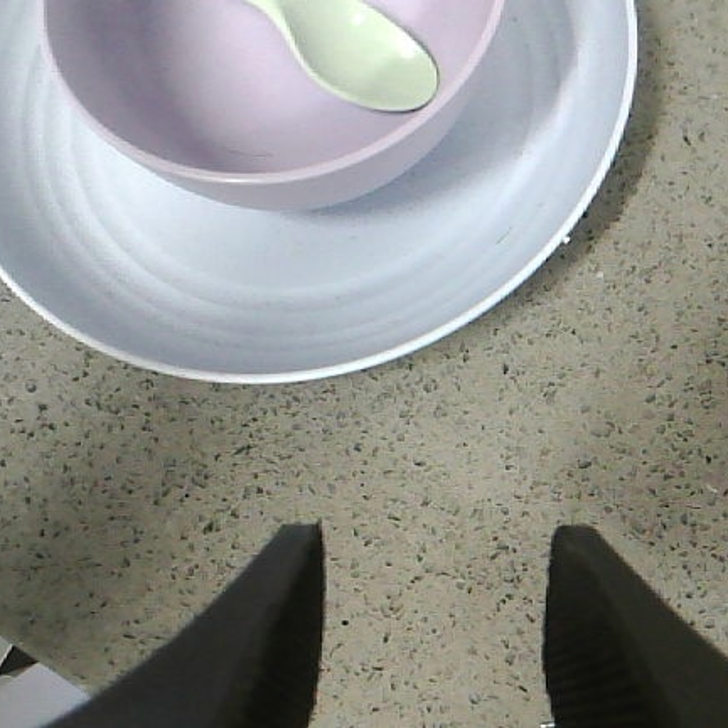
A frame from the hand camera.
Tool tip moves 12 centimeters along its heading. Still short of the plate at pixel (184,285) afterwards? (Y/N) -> Y
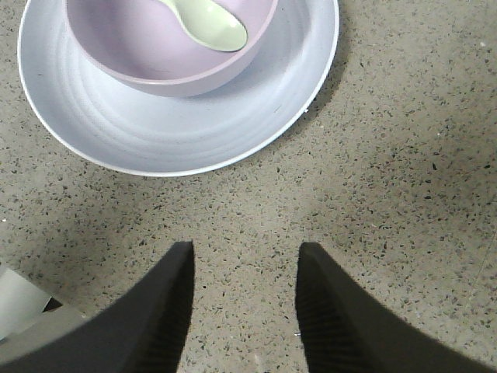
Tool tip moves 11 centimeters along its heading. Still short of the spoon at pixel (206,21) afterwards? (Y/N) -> Y
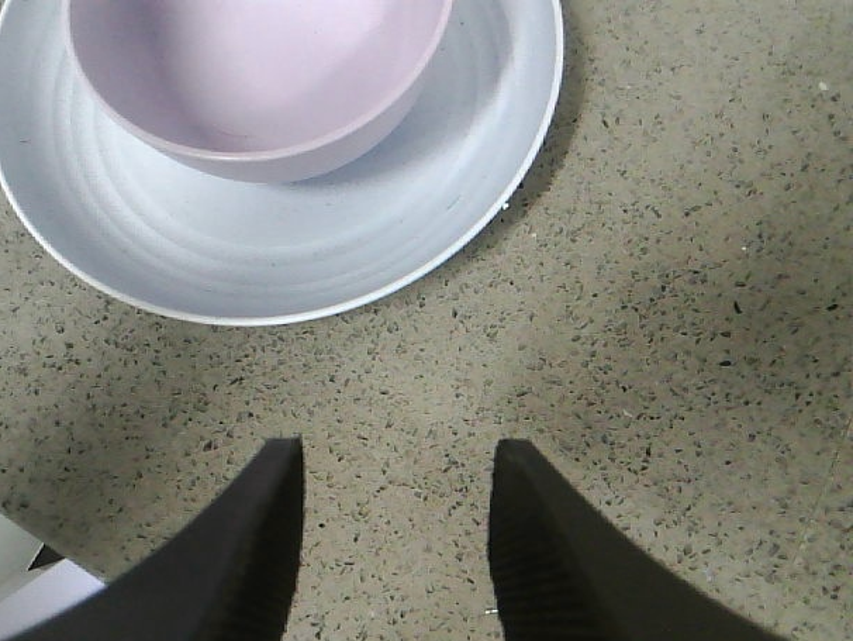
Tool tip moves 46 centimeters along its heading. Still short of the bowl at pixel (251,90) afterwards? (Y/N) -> N
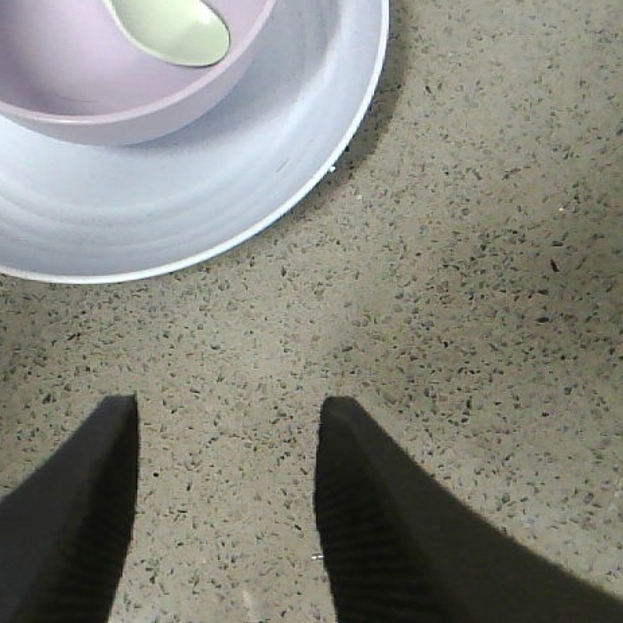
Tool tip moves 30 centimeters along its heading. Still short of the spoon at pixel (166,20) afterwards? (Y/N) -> N
